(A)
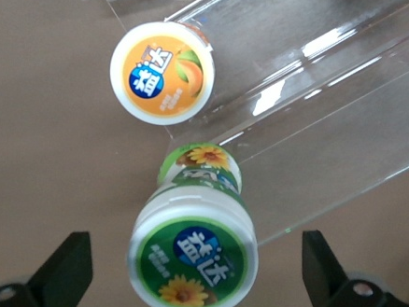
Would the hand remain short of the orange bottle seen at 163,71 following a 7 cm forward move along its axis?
No.
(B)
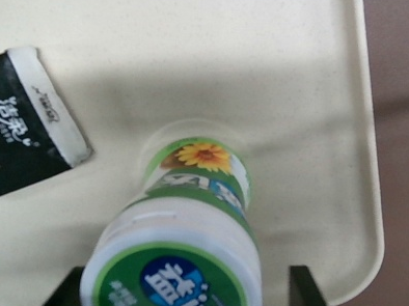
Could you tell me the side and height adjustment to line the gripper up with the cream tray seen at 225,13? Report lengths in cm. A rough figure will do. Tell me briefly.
Roughly 1 cm right and 10 cm up.
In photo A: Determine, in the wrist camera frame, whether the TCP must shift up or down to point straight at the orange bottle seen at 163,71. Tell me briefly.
Up, as the camera sees it.
